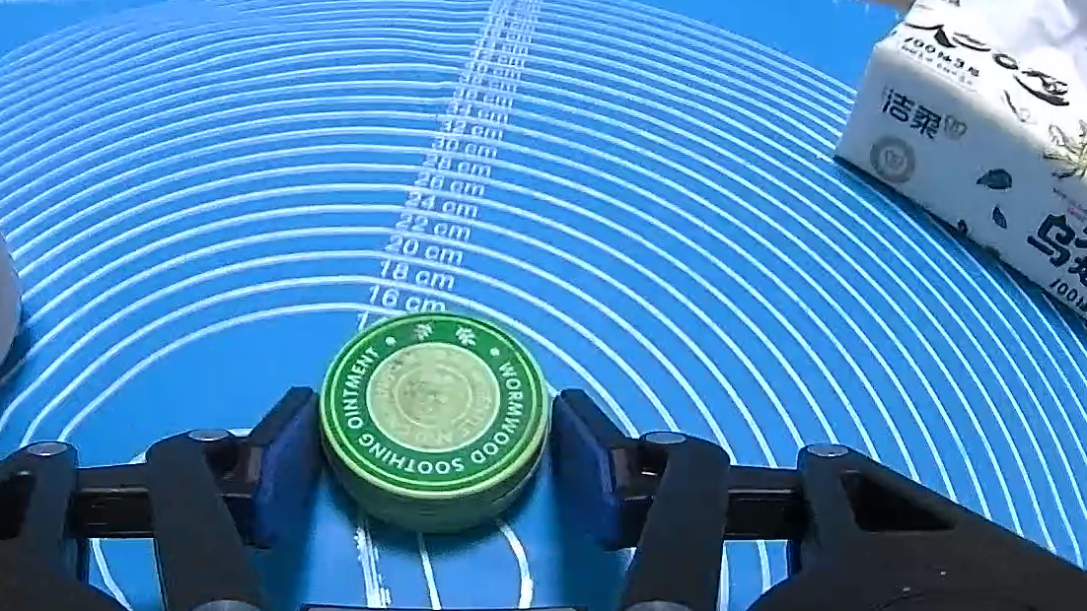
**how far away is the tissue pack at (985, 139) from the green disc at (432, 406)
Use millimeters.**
Close to 197 mm.

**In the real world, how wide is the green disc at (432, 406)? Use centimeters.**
Probably around 4.2 cm.

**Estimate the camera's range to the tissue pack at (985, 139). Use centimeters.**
Approximately 19.3 cm.

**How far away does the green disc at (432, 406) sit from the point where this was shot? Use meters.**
The green disc at (432, 406) sits about 0.135 m away.

